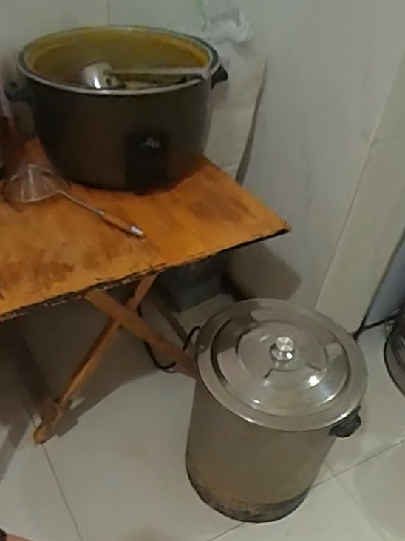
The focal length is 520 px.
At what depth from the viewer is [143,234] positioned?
4.051 ft

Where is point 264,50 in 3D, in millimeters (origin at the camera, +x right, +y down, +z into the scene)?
(155, -552, 1436)

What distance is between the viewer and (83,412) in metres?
1.594

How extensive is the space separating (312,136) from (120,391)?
3.231ft

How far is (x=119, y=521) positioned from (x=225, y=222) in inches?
35.26

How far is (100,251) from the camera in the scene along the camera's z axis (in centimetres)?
117.5

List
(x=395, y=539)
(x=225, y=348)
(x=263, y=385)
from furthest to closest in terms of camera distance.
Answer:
(x=395, y=539) → (x=225, y=348) → (x=263, y=385)

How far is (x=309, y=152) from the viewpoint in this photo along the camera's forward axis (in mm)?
1603

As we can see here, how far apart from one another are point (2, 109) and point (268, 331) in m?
0.905

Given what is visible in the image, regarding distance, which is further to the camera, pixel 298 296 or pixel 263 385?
pixel 298 296

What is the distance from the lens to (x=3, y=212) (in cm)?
125.5

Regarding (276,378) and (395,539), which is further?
(395,539)

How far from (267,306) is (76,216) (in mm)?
535

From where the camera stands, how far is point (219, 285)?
1.980 m

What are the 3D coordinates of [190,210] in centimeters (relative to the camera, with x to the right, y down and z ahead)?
(-3.4, -14.8, 136.5)

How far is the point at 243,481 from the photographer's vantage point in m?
1.332

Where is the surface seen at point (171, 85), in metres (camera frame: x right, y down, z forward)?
(-0.073, -0.402, 1.220)

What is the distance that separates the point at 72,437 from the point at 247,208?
34.46 inches

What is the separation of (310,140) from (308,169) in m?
0.085

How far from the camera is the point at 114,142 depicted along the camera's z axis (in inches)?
53.88

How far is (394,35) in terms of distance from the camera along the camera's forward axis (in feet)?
4.168

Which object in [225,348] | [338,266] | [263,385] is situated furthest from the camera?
[338,266]
